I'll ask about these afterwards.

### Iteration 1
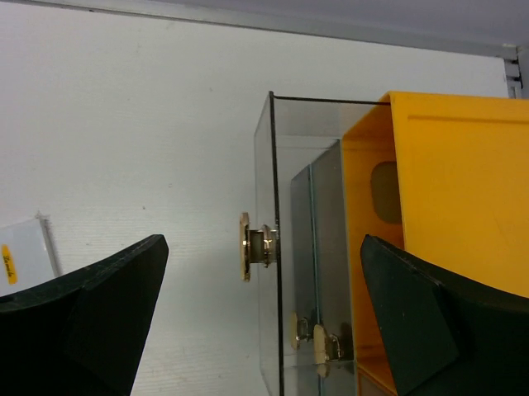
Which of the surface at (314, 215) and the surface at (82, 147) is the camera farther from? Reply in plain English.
From the camera's viewpoint, the farther of the surface at (314, 215) and the surface at (82, 147) is the surface at (82, 147).
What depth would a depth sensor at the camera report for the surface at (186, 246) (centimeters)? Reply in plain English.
The camera sees the surface at (186, 246) at a depth of 36.8 centimetres.
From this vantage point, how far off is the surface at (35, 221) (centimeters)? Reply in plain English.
The photo places the surface at (35, 221) at a depth of 33.7 centimetres.
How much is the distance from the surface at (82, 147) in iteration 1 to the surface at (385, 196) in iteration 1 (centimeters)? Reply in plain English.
The actual distance between the surface at (82, 147) in iteration 1 and the surface at (385, 196) in iteration 1 is close to 32.7 centimetres.
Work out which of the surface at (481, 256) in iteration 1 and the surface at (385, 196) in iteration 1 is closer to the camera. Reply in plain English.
Between the surface at (481, 256) in iteration 1 and the surface at (385, 196) in iteration 1, the one that comes first in depth is the surface at (481, 256) in iteration 1.

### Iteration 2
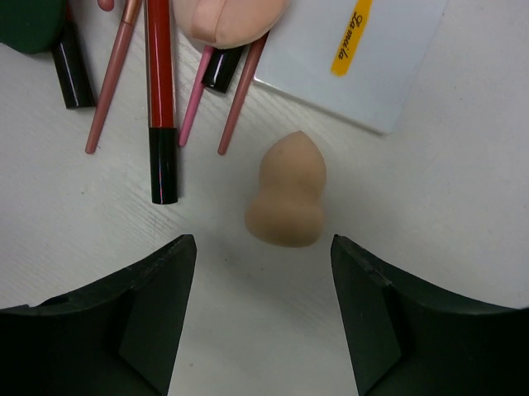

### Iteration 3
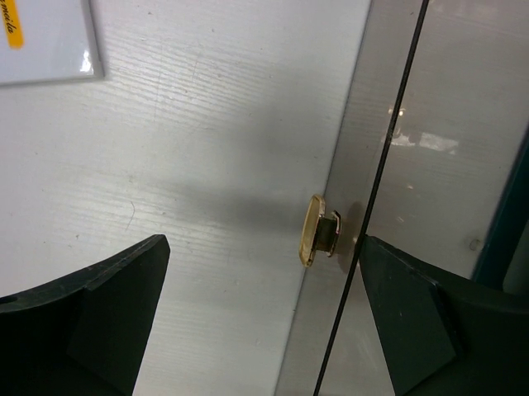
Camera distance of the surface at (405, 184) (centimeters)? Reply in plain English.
The camera sees the surface at (405, 184) at a depth of 21.4 centimetres.
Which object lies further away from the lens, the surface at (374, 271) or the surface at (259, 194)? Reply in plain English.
Of the surface at (374, 271) and the surface at (259, 194), the camera is farther from the surface at (259, 194).
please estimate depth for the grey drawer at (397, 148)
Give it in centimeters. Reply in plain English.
The photo places the grey drawer at (397, 148) at a depth of 20.8 centimetres.
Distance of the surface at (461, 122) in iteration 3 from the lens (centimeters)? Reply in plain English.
The surface at (461, 122) in iteration 3 appears at a camera distance of 20.7 centimetres.
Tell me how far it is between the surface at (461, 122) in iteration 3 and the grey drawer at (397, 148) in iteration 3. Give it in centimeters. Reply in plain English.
The distance separating the surface at (461, 122) in iteration 3 and the grey drawer at (397, 148) in iteration 3 is roughly 4.4 centimetres.
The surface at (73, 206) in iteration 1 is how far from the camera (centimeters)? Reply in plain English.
The camera depth at the surface at (73, 206) in iteration 1 is 35.5 centimetres.
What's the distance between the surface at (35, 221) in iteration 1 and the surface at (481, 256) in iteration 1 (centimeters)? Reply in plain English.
The distance from the surface at (35, 221) in iteration 1 to the surface at (481, 256) in iteration 1 is 39.0 centimetres.
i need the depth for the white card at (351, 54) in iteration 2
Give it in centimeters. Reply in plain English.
Along the camera's viewing axis, the white card at (351, 54) in iteration 2 is 15.7 centimetres out.
